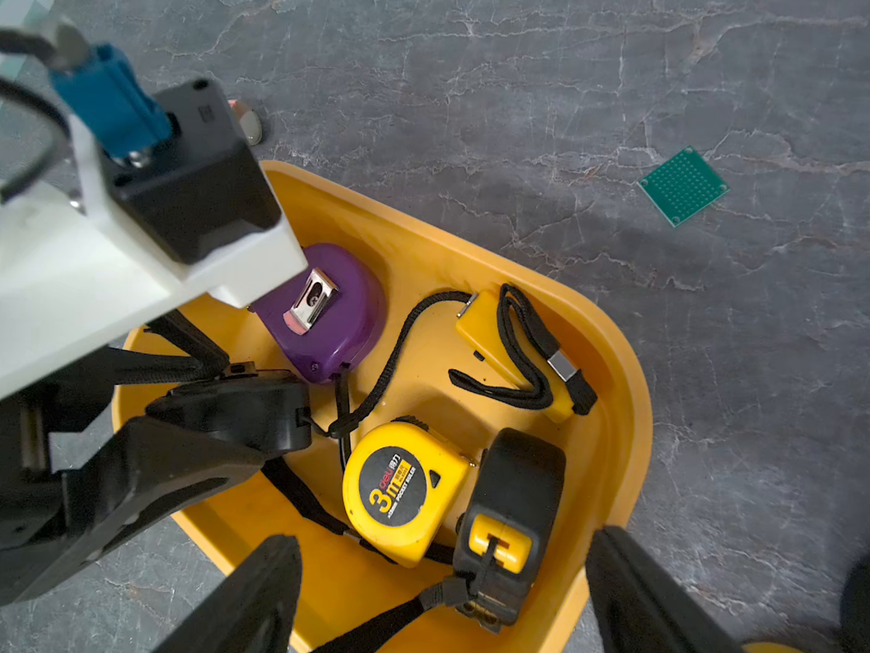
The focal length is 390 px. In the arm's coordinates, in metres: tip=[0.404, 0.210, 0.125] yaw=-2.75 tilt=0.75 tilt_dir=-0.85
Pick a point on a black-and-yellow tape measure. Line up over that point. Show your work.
Black-and-yellow tape measure: at (509, 516)
Where the gripper would land: (487, 523)
Error right in the image ≈ 0.007 m
Error up in the image ≈ 0.002 m
Image right, in the arm's axes = (cos(yaw), sin(yaw)) = (cos(-2.75), sin(-2.75)) = (-0.924, -0.382)
Image up, in the arm's axes = (-sin(yaw), cos(yaw)) = (0.382, -0.924)
Move = error right * image right + error up * image up = 0.007 * (-0.924, -0.382) + 0.002 * (0.382, -0.924) = (-0.006, -0.005) m
New position = tip + move = (0.404, 0.210) + (-0.006, -0.005) = (0.398, 0.205) m
Distance to move = sqrt((-0.006)^2 + (-0.005)^2) = 0.008 m
Lined up to begin with (within 0.02 m)? 0.008 < 0.02, so yes
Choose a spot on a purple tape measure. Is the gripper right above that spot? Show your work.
Purple tape measure: at (326, 315)
Where the gripper would land: (487, 523)
Error right in the image ≈ -0.096 m
Error up in the image ≈ 0.090 m
Image right, in the arm's axes = (cos(yaw), sin(yaw)) = (cos(-2.75), sin(-2.75)) = (-0.924, -0.382)
Image up, in the arm's axes = (-sin(yaw), cos(yaw)) = (0.382, -0.924)
Move = error right * image right + error up * image up = -0.096 * (-0.924, -0.382) + 0.090 * (0.382, -0.924) = (0.123, -0.046) m
New position = tip + move = (0.404, 0.210) + (0.123, -0.046) = (0.527, 0.164) m
Distance to move = sqrt(0.123^2 + (-0.046)^2) = 0.131 m
Lined up (within 0.02 m)? 0.131 >= 0.02, so no
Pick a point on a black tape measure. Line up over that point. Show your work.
Black tape measure: at (237, 407)
Where the gripper would land: (487, 523)
Error right in the image ≈ -0.130 m
Error up in the image ≈ 0.042 m
Image right, in the arm's axes = (cos(yaw), sin(yaw)) = (cos(-2.75), sin(-2.75)) = (-0.924, -0.382)
Image up, in the arm's axes = (-sin(yaw), cos(yaw)) = (0.382, -0.924)
Move = error right * image right + error up * image up = -0.130 * (-0.924, -0.382) + 0.042 * (0.382, -0.924) = (0.136, 0.011) m
New position = tip + move = (0.404, 0.210) + (0.136, 0.011) = (0.540, 0.221) m
Distance to move = sqrt(0.136^2 + 0.011^2) = 0.136 m
Lined up to begin with (within 0.02 m)? 0.136 >= 0.02, so no
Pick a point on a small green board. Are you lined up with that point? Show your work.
Small green board: at (683, 185)
Where the gripper would land: (487, 523)
Error right in the image ≈ 0.094 m
Error up in the image ≈ 0.147 m
Image right, in the arm's axes = (cos(yaw), sin(yaw)) = (cos(-2.75), sin(-2.75)) = (-0.924, -0.382)
Image up, in the arm's axes = (-sin(yaw), cos(yaw)) = (0.382, -0.924)
Move = error right * image right + error up * image up = 0.094 * (-0.924, -0.382) + 0.147 * (0.382, -0.924) = (-0.031, -0.172) m
New position = tip + move = (0.404, 0.210) + (-0.031, -0.172) = (0.373, 0.038) m
Distance to move = sqrt((-0.031)^2 + (-0.172)^2) = 0.175 m
Lined up (within 0.02 m)? 0.175 >= 0.02, so no
